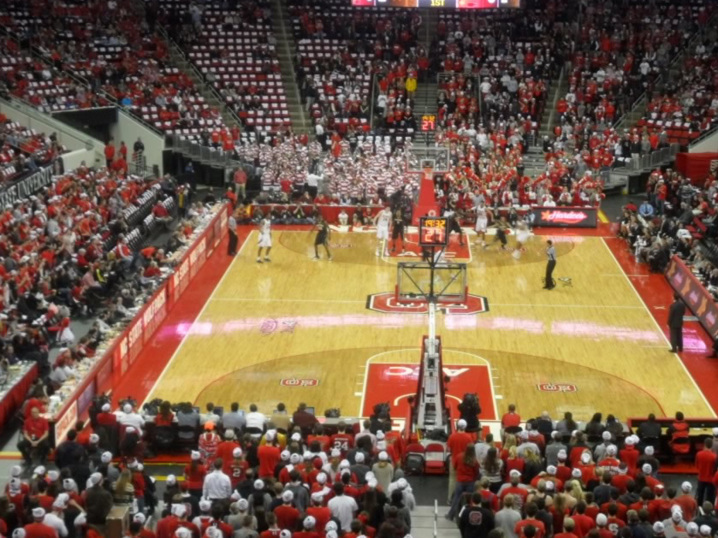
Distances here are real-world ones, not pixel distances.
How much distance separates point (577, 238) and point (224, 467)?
2309 centimetres

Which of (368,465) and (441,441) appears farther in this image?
(441,441)

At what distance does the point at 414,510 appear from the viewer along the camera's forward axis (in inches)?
657

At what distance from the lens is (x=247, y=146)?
140ft

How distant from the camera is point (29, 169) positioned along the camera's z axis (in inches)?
1351

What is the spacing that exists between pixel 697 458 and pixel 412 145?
28.0 metres

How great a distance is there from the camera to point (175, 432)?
19.7m

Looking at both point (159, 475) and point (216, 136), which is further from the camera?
point (216, 136)

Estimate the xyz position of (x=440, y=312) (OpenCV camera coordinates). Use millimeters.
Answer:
(2021, 1085, 28973)

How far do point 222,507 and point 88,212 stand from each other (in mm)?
18768

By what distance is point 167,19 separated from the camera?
49839 millimetres

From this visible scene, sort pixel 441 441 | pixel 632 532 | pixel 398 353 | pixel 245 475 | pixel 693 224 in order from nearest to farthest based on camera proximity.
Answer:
pixel 632 532 → pixel 245 475 → pixel 441 441 → pixel 398 353 → pixel 693 224

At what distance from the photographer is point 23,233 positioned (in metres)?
28.5

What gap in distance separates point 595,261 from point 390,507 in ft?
72.3

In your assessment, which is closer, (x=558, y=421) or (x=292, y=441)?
(x=292, y=441)

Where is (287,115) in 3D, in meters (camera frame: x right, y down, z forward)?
(-2.81, -6.07, 46.49)

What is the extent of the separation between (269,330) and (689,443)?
37.0 ft

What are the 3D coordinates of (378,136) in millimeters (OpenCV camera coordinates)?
(755, -5068, 44719)

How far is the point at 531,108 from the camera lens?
153 feet

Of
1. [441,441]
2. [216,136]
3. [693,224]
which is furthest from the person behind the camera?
[216,136]

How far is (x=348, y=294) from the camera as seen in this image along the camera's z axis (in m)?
30.5

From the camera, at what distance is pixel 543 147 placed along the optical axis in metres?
44.4

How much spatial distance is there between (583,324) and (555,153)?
1558cm
